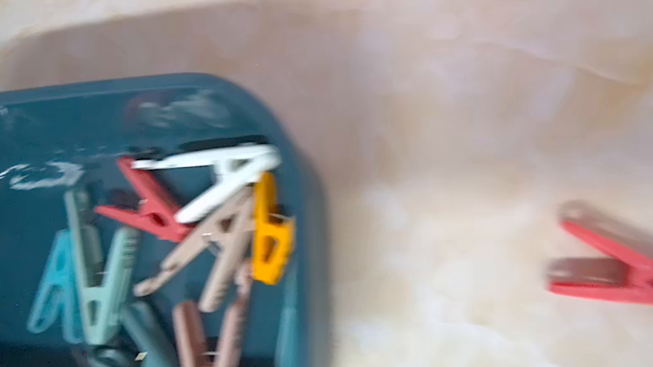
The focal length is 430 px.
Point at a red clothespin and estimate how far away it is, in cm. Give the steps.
Location: (153, 218)
Opposite edges: (138, 229), (159, 183)
Apparent size = sqrt((159 - 138)^2 + (229 - 183)^2) = 51 px
Physical size ≈ 2.5 cm
Depth = focal length * physical size / apparent size = 430 * 2.5 / 51 = 21.1 cm
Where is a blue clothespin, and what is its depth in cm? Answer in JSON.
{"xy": [54, 304], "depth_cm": 24.2}
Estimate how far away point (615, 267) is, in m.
0.184
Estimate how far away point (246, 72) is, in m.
0.234
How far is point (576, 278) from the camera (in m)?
0.187
